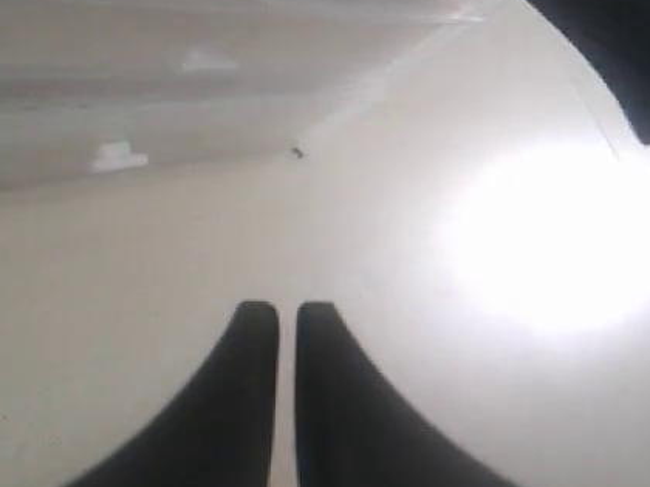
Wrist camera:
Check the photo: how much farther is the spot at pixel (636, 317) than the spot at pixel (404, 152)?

Relative to the spot at pixel (404, 152), the spot at pixel (636, 317) is further back by 15.0 cm.

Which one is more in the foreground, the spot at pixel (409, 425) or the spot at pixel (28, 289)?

Of the two, the spot at pixel (409, 425) and the spot at pixel (28, 289), the one nearest the camera is the spot at pixel (409, 425).

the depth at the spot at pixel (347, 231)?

Seen from the camera, the spot at pixel (347, 231) lies at a depth of 48.1 cm.

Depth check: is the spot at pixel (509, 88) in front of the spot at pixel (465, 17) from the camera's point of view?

nope

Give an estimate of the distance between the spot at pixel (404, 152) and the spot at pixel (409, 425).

A string stretched from the spot at pixel (404, 152) to the spot at pixel (409, 425) would measure 49.4 cm.

